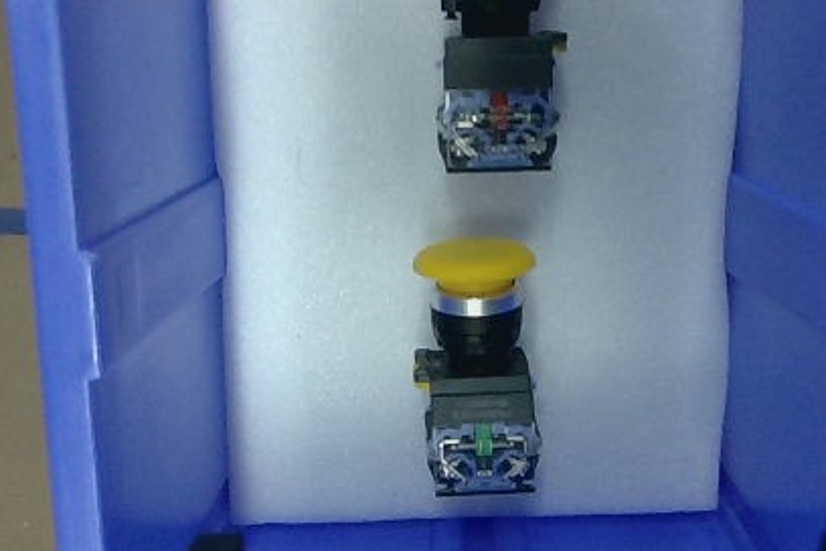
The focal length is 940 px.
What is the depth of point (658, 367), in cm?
32.1
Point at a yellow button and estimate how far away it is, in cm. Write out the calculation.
Pixel: (468, 266)
Edges: (416, 267), (531, 267)
Span in the image = 531 - 416 = 115 px
True span ~ 3.5 cm
Depth = focal length * true span / span in the image = 940 * 3.5 / 115 = 28.6 cm
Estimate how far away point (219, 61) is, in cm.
30.2
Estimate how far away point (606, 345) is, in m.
0.320
